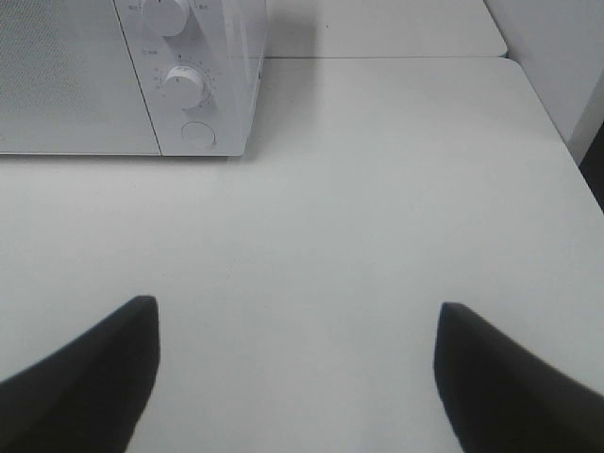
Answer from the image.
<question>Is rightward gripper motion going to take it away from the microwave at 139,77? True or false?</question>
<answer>True</answer>
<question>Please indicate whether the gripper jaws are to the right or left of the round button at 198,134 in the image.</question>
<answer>Right</answer>
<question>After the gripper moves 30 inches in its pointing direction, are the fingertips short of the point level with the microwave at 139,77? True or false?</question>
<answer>False</answer>
